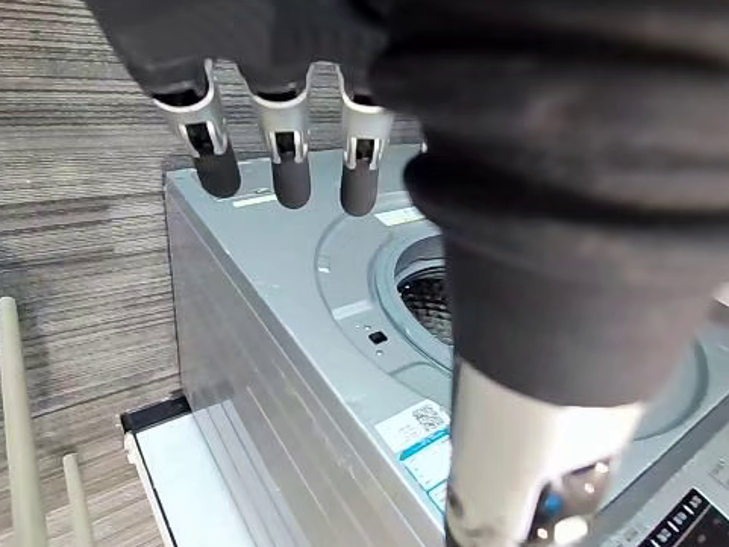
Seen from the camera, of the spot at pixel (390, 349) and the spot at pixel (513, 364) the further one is the spot at pixel (390, 349).
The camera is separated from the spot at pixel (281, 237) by 54.2 cm.
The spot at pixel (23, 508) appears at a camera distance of 43.3 cm.
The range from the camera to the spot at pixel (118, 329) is 76.7 cm.
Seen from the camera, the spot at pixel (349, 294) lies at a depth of 47.0 cm.
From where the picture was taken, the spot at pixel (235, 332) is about 51.3 cm away.
